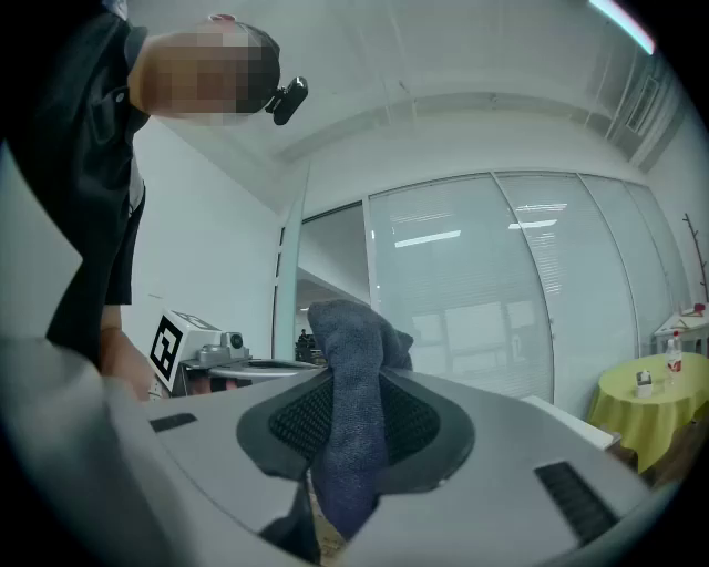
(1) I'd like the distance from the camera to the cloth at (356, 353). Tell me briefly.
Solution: About 0.10 m from the camera.
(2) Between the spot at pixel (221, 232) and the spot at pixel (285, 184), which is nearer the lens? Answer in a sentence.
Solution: The spot at pixel (221, 232) is closer.
